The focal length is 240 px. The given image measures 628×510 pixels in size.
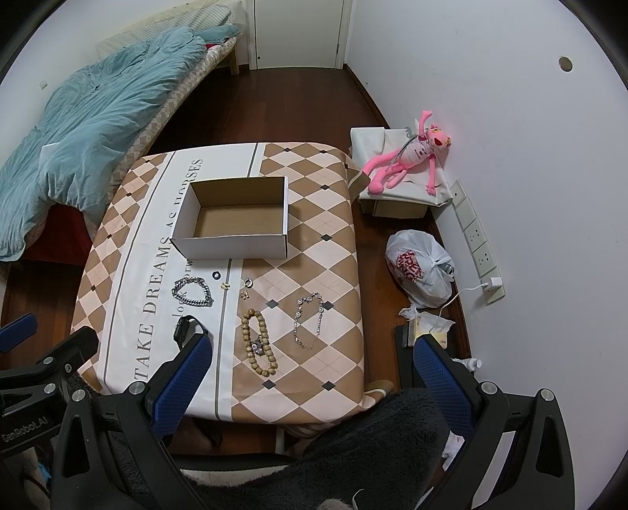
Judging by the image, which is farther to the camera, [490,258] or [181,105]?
[181,105]

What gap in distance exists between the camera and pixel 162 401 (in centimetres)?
6.1

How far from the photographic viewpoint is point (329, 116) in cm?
136.0

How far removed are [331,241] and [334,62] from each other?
2426mm

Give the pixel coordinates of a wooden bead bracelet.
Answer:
(259, 343)

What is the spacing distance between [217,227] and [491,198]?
0.739m

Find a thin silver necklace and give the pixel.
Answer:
(309, 320)

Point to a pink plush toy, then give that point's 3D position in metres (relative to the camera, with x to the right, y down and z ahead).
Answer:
[408, 157], at (0.373, -0.423, 0.814)

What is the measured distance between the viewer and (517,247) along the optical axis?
47.8cm

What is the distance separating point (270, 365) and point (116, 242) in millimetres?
406

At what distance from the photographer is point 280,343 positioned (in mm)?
333

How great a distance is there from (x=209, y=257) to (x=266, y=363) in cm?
19.4

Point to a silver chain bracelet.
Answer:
[192, 292]

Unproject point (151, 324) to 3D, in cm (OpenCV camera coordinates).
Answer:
(-26.2, 9.3, 32.5)

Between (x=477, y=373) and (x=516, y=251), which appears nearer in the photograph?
(x=516, y=251)

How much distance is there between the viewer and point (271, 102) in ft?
4.644

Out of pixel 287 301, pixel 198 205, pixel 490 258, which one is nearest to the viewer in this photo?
pixel 287 301

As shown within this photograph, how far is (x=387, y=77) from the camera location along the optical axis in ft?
3.519

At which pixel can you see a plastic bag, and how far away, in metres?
[422, 267], 0.695 metres

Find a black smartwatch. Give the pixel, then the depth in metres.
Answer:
(185,328), 0.315 metres

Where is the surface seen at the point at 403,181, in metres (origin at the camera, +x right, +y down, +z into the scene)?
(0.350, -0.331, 0.843)

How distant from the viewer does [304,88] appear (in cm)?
156.1

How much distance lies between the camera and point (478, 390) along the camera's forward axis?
0.202ft
